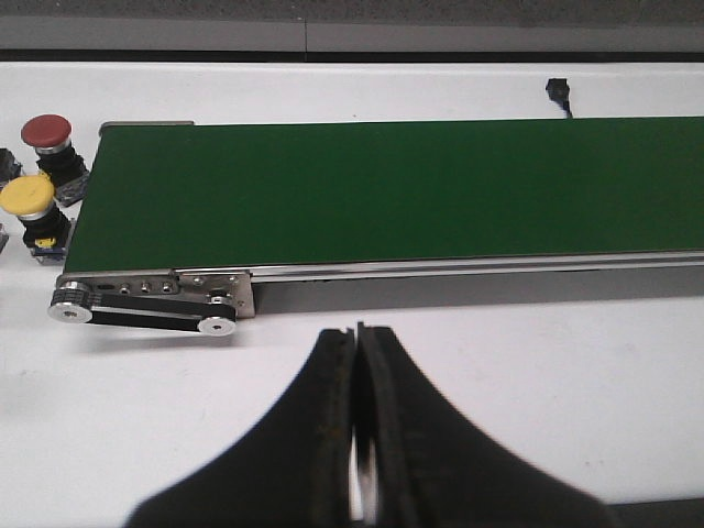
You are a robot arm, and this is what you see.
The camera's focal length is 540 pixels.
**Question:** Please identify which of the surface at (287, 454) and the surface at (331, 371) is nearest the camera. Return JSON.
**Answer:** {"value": "surface at (287, 454)"}

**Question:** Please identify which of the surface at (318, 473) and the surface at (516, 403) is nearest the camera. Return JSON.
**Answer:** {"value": "surface at (318, 473)"}

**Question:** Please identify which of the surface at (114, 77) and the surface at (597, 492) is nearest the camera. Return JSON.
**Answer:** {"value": "surface at (597, 492)"}

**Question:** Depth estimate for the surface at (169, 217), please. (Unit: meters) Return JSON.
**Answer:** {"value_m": 0.410}

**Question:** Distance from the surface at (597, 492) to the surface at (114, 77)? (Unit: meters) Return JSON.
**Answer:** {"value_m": 0.604}

